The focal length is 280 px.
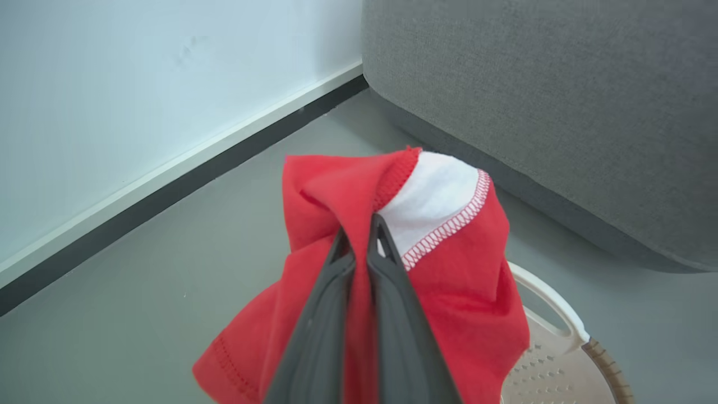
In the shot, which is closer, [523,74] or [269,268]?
[523,74]

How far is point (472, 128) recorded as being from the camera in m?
0.35

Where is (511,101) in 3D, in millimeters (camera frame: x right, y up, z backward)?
(169, 127, -301)

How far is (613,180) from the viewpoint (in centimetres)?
27.1

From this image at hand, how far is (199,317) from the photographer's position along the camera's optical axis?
36.1cm

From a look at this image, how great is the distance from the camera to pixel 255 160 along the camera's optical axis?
0.52m

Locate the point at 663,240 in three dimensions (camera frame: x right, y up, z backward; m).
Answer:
(0.314, -0.028, -0.265)

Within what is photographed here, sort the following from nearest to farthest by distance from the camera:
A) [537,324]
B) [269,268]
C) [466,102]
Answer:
1. [537,324]
2. [466,102]
3. [269,268]

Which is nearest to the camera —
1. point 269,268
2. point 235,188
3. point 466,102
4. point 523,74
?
point 523,74

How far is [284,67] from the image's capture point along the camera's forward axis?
0.46 metres

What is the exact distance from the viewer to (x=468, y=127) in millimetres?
356

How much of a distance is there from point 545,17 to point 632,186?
0.613ft

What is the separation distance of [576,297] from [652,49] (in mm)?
316

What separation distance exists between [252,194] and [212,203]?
0.07 m

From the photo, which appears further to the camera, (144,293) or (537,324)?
(144,293)

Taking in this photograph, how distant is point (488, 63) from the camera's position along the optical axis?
0.30m

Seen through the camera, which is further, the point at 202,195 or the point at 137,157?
the point at 202,195

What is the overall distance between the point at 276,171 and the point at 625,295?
59.3 cm

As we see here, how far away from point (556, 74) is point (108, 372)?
0.61 m

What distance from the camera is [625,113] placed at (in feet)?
0.78

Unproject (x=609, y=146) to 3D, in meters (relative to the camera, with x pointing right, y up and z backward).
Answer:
(0.245, 0.067, -0.258)

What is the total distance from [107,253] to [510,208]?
0.66 m

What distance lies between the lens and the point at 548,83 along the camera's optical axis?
267 mm
